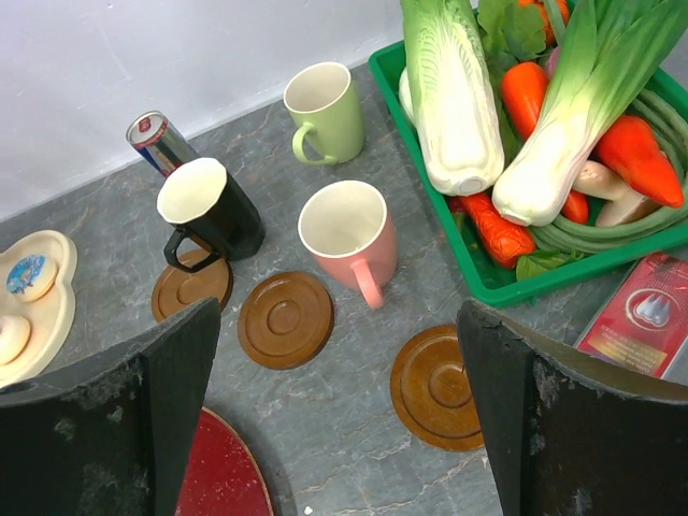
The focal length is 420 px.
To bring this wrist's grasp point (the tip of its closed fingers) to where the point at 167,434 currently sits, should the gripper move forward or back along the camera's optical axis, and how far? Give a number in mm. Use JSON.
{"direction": "back", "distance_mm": 44}

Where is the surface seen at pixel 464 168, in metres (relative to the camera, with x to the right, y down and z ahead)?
(0.106, -0.079, 0.364)

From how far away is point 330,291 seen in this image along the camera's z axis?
463 millimetres

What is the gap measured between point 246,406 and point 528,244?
31.7cm

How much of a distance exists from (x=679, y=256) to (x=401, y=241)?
25.2cm

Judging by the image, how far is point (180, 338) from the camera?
0.114m

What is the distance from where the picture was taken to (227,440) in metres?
0.411

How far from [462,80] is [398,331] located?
245 mm

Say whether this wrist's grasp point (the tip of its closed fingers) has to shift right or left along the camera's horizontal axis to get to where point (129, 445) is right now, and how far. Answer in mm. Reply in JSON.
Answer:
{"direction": "left", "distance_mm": 42}

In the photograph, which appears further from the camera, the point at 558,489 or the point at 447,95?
the point at 447,95

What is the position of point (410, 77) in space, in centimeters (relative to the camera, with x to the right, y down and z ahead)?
(7.2, -19.1, 44.2)

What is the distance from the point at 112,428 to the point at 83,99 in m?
0.699

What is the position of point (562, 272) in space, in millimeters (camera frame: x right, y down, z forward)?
(176, 10, 333)

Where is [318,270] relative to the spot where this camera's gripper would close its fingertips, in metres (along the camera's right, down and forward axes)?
(-0.025, -0.005, 0.331)

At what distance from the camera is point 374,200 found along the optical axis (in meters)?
0.387

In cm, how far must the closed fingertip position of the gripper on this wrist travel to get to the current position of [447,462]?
26.8

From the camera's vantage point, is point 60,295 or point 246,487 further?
point 60,295

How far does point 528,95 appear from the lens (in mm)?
407

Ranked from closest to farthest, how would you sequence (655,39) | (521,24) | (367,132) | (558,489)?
(558,489) → (655,39) → (521,24) → (367,132)

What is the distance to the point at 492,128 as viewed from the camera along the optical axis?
371 mm

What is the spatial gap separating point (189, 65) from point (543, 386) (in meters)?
0.670

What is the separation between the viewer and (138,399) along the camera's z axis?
0.090 meters

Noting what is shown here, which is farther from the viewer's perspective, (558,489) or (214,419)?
(214,419)

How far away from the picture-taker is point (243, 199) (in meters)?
0.465

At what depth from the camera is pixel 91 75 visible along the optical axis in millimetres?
599

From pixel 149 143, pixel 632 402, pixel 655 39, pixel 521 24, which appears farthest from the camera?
pixel 149 143

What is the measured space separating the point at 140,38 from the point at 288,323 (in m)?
0.449
